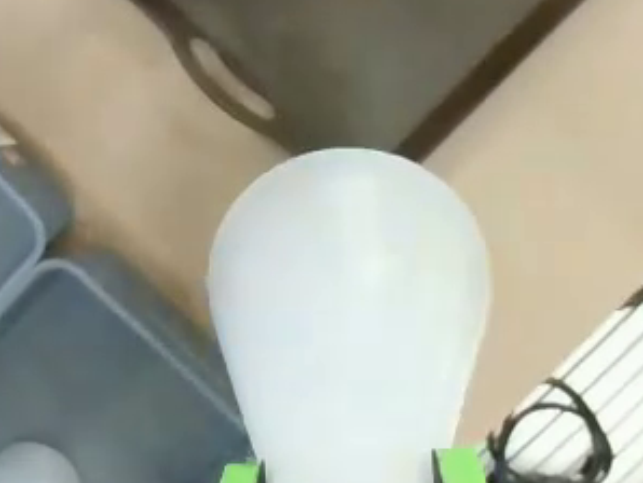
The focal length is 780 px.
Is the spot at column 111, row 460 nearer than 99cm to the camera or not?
yes

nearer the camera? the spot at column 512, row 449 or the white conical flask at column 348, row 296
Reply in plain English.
Between the spot at column 512, row 449 and the white conical flask at column 348, row 296, the one closer to the camera is the white conical flask at column 348, row 296.

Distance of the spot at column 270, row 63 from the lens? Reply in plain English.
From the lens, the spot at column 270, row 63 is about 58.5cm away.

